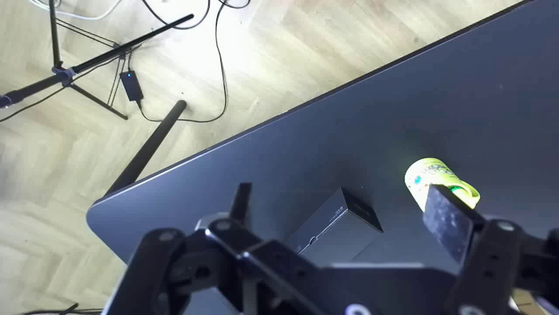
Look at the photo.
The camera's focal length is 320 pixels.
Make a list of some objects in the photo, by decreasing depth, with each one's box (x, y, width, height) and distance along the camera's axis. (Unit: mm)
- black power adapter: [120, 71, 24, 31]; 1274 mm
- black tripod stand: [0, 0, 194, 119]; 861 mm
- black box: [284, 188, 99, 78]; 620 mm
- yellow-green mug: [404, 158, 76, 54]; 610 mm

